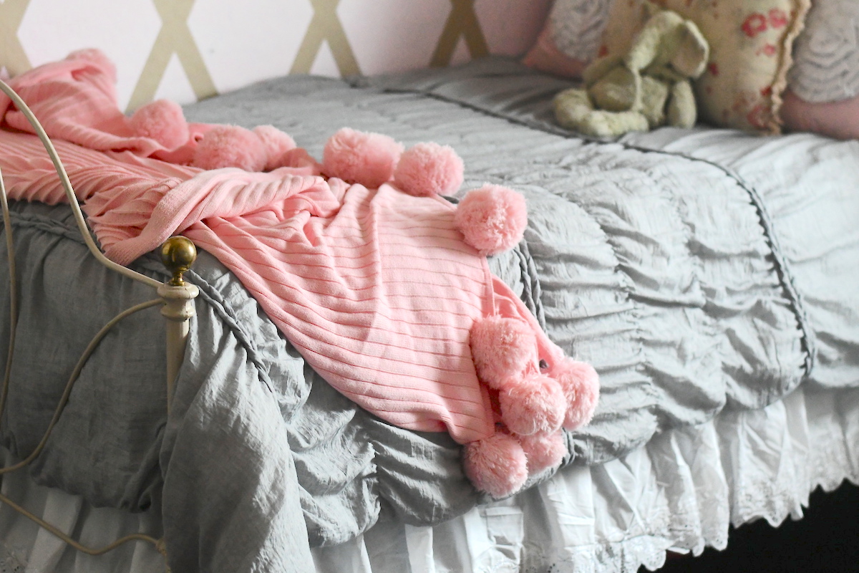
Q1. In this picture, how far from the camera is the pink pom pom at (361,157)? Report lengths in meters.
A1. ~1.647 m.

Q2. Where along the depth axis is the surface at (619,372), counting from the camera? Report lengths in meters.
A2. ~1.682 m.

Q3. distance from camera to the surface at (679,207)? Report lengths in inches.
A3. ~70.2 in.

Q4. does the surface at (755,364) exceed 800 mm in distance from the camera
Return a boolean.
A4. True

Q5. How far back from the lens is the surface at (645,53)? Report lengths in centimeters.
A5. ~212.5 cm.

